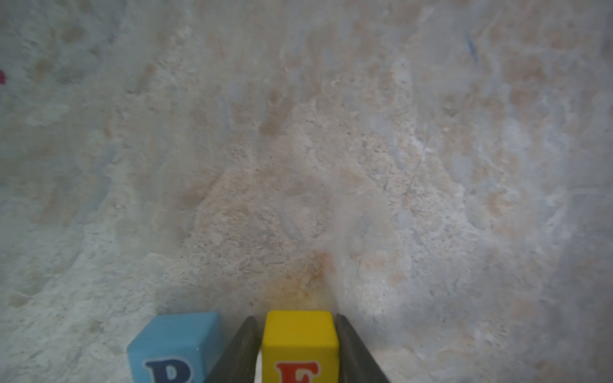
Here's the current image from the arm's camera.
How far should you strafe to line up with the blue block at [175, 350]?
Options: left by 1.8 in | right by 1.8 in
left by 1.8 in
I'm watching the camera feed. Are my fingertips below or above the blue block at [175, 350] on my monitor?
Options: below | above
above
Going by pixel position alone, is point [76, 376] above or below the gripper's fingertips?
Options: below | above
below
